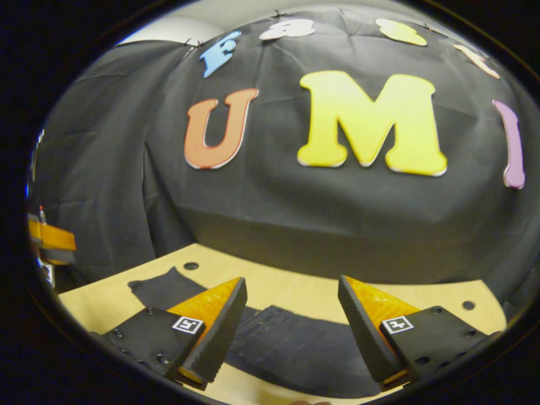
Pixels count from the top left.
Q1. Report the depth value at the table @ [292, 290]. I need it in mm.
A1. 574 millimetres

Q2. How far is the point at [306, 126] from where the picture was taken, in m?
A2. 0.507 metres

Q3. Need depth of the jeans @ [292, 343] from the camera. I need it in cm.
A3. 31.4 centimetres

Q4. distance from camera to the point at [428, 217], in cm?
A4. 37.6 centimetres

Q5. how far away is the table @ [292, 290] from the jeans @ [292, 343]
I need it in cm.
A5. 26.5 centimetres

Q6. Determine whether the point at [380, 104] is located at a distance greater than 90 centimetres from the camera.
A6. no

